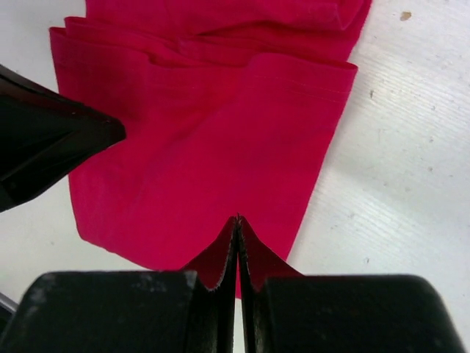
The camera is 21.7 centimeters above the work surface.
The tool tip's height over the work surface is 8.9 centimeters.
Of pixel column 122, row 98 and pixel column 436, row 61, pixel column 122, row 98 is higher.
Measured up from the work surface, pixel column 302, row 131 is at 2.1 centimeters.
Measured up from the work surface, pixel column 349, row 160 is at 0.0 centimeters.
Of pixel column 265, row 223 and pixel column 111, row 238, pixel column 111, row 238 is higher.
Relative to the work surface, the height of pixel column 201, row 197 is 2.8 centimeters.
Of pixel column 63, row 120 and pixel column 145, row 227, pixel column 145, row 227 is lower.
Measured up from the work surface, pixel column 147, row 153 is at 2.7 centimeters.
